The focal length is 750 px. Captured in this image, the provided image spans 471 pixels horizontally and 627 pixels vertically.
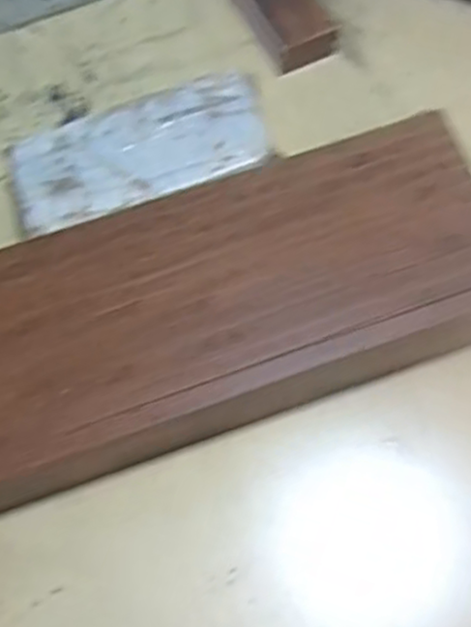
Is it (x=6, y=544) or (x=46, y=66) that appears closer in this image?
(x=6, y=544)

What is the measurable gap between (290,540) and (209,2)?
532mm

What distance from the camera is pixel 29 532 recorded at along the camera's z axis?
0.536 meters

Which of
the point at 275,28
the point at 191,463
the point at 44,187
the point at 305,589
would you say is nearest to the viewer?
the point at 305,589

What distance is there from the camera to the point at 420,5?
0.727 meters

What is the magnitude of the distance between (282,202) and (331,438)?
0.182 m

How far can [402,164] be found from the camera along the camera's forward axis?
22.66 inches

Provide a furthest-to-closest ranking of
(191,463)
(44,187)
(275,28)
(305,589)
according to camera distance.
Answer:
(275,28)
(44,187)
(191,463)
(305,589)

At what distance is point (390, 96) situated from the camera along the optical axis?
26.99 inches

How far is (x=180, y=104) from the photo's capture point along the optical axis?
2.024 feet

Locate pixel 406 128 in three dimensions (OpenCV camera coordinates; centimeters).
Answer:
(13.9, -14.9, 59.6)

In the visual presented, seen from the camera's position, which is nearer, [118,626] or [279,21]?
[118,626]

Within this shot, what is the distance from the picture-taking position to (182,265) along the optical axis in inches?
21.71

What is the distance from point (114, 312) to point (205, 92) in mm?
210

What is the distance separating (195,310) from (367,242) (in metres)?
0.137

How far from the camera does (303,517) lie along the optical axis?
51.0 centimetres

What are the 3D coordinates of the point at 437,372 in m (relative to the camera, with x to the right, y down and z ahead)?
(0.153, 0.045, 0.550)

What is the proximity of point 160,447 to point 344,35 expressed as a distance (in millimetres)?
431

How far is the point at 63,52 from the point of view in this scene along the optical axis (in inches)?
29.44

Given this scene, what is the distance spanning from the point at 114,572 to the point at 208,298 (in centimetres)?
20.1

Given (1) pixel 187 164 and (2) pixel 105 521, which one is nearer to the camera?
(2) pixel 105 521

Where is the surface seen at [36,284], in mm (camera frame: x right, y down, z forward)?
(-141, -20, 551)

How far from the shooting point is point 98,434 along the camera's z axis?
50.8 centimetres
